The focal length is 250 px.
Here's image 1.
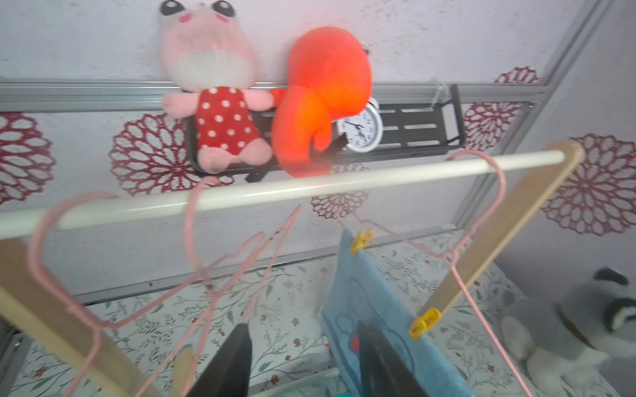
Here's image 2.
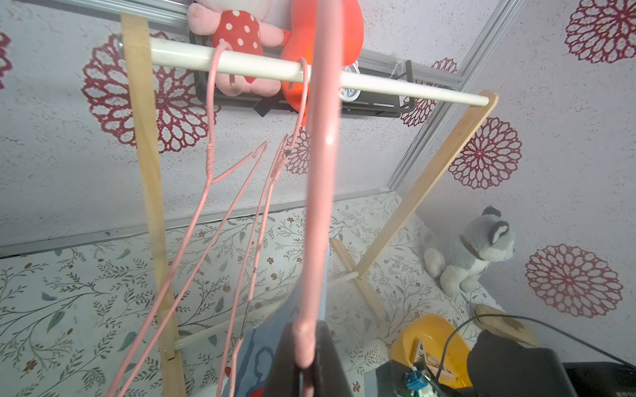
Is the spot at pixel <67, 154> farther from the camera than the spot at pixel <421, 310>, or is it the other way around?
the spot at pixel <421, 310>

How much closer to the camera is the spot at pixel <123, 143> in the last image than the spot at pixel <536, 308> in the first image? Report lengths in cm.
10.5 cm

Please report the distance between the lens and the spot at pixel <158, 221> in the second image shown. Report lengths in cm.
around 19.9 cm

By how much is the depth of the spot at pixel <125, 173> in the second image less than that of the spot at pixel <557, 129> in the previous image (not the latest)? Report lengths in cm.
13.3 cm

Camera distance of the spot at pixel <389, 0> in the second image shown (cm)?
around 50.3 cm

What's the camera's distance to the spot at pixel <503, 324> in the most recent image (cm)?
around 65.9 cm

